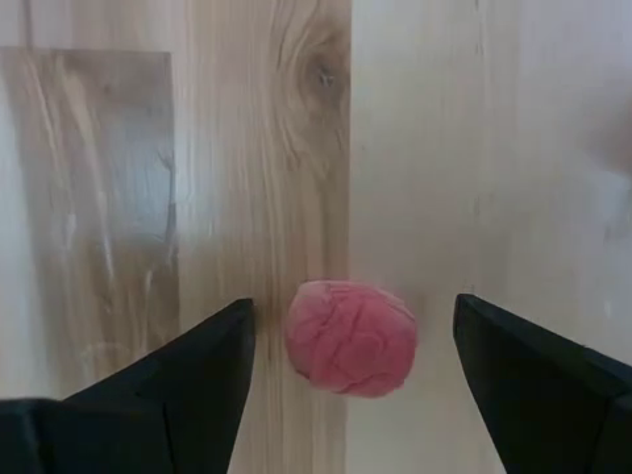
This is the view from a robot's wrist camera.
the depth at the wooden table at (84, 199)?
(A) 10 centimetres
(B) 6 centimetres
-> (A) 10 centimetres
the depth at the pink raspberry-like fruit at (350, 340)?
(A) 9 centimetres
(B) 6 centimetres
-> (A) 9 centimetres
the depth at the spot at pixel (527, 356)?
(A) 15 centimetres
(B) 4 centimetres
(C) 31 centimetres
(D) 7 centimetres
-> (D) 7 centimetres
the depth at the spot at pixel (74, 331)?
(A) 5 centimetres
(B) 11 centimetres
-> (B) 11 centimetres
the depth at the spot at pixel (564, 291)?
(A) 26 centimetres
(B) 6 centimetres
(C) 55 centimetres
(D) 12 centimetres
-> (D) 12 centimetres
